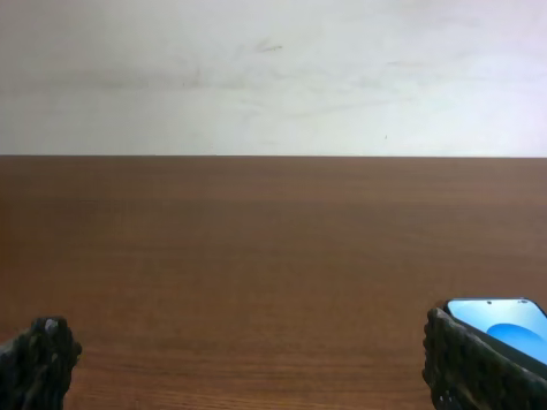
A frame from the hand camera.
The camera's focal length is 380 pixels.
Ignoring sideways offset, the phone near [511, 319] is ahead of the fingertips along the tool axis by 15.7 centimetres.
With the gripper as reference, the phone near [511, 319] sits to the right.
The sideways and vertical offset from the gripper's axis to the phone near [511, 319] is 20.9 centimetres right and 14.4 centimetres down.
